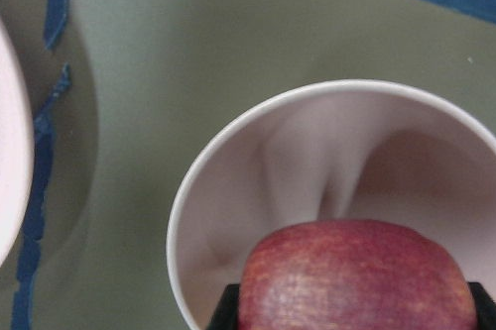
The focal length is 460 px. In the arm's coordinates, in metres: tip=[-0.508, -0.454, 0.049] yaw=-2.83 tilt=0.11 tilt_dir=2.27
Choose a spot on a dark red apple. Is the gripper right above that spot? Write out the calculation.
Dark red apple: at (354, 325)
Spot straight below the gripper: (351, 307)
Offset right in the image ≈ -0.003 m
Offset up in the image ≈ 0.017 m (measured in the arm's xy plane; from this camera angle, the point appears below the landing spot)
Image right, in the arm's axes = (cos(yaw), sin(yaw)) = (cos(-2.83), sin(-2.83)) = (-0.952, -0.307)
Image up, in the arm's axes = (-sin(yaw), cos(yaw)) = (0.307, -0.952)
Move = offset right × image right + offset up × image up = -0.003 × (-0.952, -0.307) + 0.017 × (0.307, -0.952) = (0.008, -0.015) m
New position = tip + move = (-0.508, -0.454) + (0.008, -0.015) = (-0.500, -0.469) m
Distance to move = √(0.008² + (-0.015)²) = 0.017 m
Lined up (within 0.02 m)? 0.017 < 0.02, so yes
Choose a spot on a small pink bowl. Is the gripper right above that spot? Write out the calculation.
Small pink bowl: at (291, 157)
Spot straight below the gripper: (351, 307)
Offset right in the image ≈ -0.021 m
Offset up in the image ≈ 0.042 m
Image right, in the arm's axes = (cos(yaw), sin(yaw)) = (cos(-2.83), sin(-2.83)) = (-0.952, -0.307)
Image up, in the arm's axes = (-sin(yaw), cos(yaw)) = (0.307, -0.952)
Move = offset right × image right + offset up × image up = -0.021 × (-0.952, -0.307) + 0.042 × (0.307, -0.952) = (0.033, -0.034) m
New position = tip + move = (-0.508, -0.454) + (0.033, -0.034) = (-0.475, -0.488) m
Distance to move = √(0.033² + (-0.034)²) = 0.047 m
Lined up (within 0.02 m)? 0.047 ≥ 0.02, so no
